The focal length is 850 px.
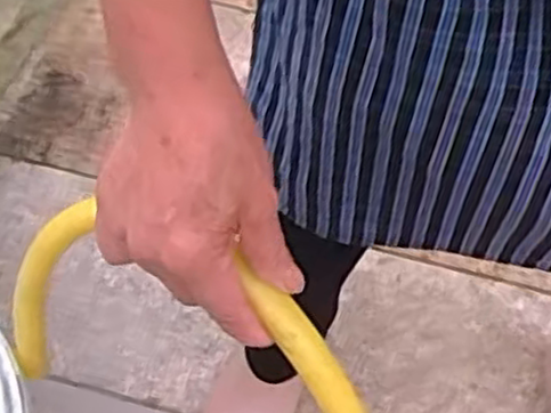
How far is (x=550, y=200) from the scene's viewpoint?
55.3 cm

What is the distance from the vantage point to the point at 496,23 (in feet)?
1.595

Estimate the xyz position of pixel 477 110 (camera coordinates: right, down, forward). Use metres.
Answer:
(0.116, -0.055, 0.514)

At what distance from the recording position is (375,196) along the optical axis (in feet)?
2.061

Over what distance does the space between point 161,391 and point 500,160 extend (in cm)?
51.1

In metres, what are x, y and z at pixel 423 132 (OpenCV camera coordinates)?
(0.090, -0.044, 0.537)

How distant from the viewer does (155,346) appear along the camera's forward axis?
3.060 feet

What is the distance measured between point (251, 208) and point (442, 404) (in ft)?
2.010

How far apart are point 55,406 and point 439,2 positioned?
604mm

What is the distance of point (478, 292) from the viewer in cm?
98.9

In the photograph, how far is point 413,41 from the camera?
49.1 centimetres

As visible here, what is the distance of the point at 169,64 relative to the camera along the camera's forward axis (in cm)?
35.1

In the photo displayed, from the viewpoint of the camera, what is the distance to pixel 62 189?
3.315 ft

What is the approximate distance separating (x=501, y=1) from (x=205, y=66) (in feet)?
0.667

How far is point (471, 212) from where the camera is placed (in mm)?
592

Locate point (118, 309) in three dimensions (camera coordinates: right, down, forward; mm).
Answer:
(-179, 117, 942)

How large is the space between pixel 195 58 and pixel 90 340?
0.625 meters
